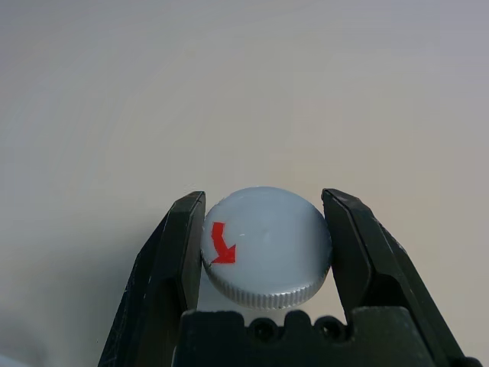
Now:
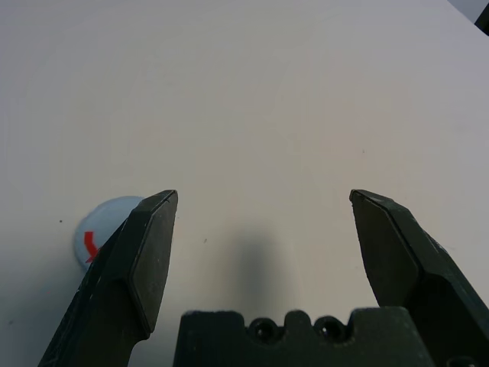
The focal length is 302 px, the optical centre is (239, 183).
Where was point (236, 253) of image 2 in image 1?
hidden
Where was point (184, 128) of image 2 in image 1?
[311, 171]
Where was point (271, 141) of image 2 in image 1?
[420, 196]
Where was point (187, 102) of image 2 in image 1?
[314, 140]
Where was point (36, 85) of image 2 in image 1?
[162, 113]
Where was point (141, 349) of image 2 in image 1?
out of view
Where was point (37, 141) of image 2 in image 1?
[160, 173]
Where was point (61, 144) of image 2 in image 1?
[182, 179]
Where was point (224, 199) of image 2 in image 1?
hidden
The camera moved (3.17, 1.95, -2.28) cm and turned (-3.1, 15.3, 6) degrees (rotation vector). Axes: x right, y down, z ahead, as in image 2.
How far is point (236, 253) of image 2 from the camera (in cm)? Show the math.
Match in image 1: hidden, so can't triangulate
Depth by eye ≈ 15.9 cm
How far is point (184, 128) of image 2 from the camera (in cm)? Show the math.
Match in image 1: (311, 171)
Lens distortion: small
Corrected for the turn = (311, 171) rotated by (3.1, -15.3, -6) degrees = (227, 152)
Shift in x = 227 - 184 = 43 px
Pixels from centre = 227 - 239 = -12 px
Depth = (focal length × move right - pixels from centre × move ahead) / shift = (302 × 3.17 - (-12) × (-2.28)) / 43 = (957.34 - 27.36) / 43 = 929.98 / 43 = 21.6 cm
